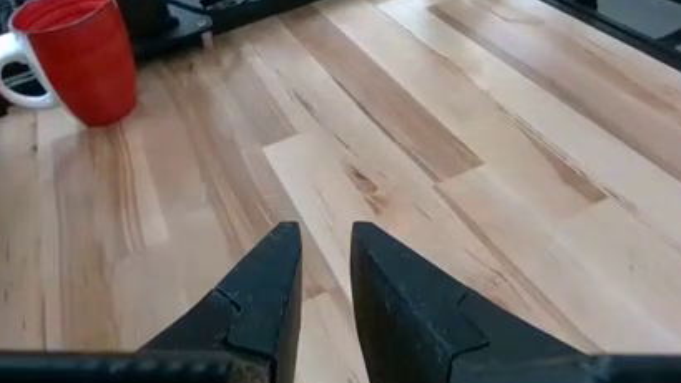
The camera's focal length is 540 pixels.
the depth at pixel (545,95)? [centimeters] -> 43.1 cm
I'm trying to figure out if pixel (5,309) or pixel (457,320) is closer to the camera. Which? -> pixel (457,320)
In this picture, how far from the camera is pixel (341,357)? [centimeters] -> 29.4 cm
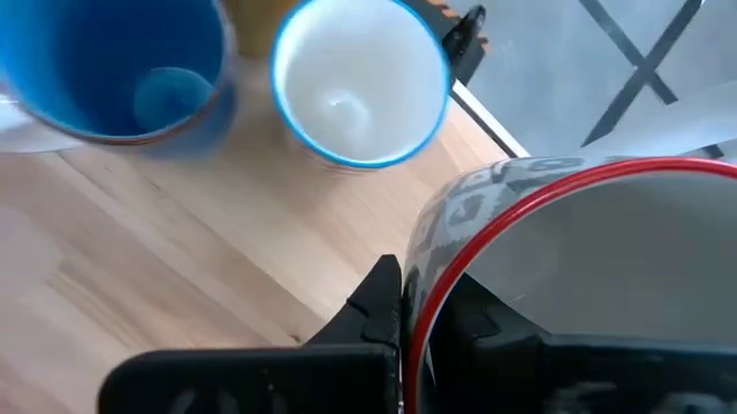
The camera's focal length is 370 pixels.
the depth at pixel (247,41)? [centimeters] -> 25.7 cm
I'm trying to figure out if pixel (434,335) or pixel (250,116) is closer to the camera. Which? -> pixel (434,335)
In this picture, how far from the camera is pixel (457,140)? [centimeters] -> 30.3 cm
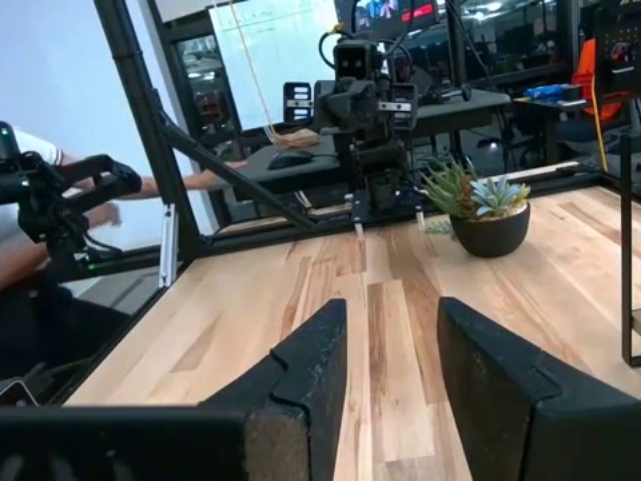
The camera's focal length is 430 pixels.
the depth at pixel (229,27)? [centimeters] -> 277.6 cm
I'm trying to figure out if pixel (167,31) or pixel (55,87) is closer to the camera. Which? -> pixel (55,87)
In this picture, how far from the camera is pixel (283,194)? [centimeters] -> 112.0 cm
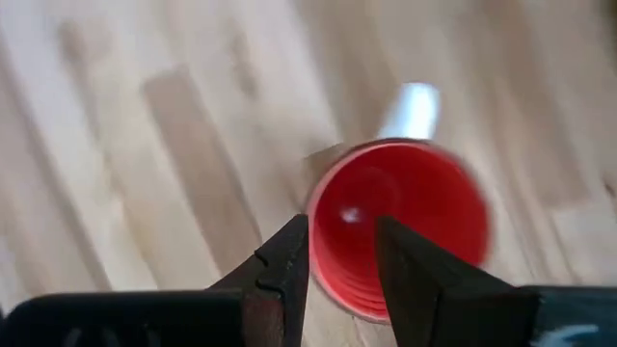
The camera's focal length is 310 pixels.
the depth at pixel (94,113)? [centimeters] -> 24.2 cm
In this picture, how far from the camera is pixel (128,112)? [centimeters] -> 24.2 cm
